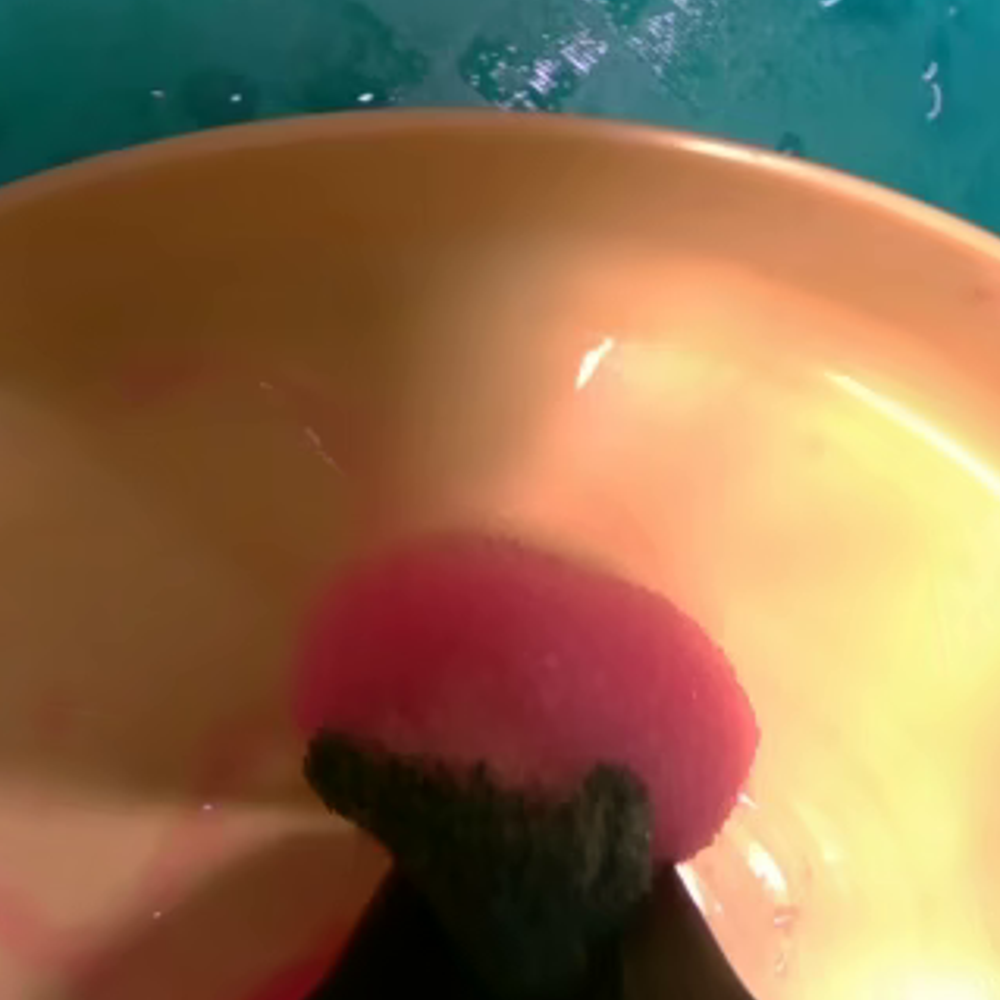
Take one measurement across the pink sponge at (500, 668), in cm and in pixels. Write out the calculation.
Actual size ~ 4.2 cm
Endpoints: (322, 604), (749, 759)
Apparent size = sqrt((749 - 322)**2 + (759 - 604)**2) = 454 px
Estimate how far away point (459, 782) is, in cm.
8.0
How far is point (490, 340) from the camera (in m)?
0.086
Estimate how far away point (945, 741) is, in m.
0.100
